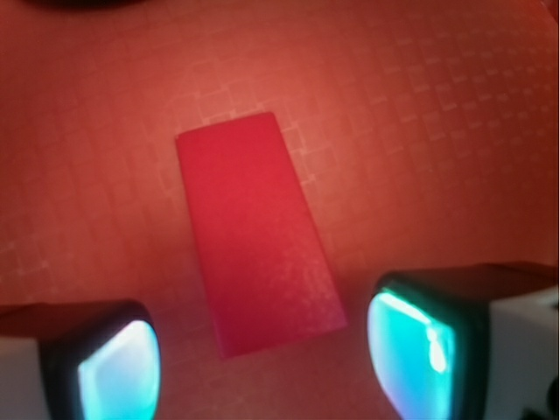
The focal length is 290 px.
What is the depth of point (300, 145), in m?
0.088
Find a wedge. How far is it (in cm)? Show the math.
Location: (255, 231)
Endpoints: (227, 121), (285, 342)
Span in pixels = √((285 - 227)² + (342 - 121)²) = 228 px
Actual span ≈ 5.8 cm
Depth = focal length · actual span / span in pixels = 290 · 5.8 / 228 = 7.4 cm
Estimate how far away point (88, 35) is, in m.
0.080
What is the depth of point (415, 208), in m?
0.093
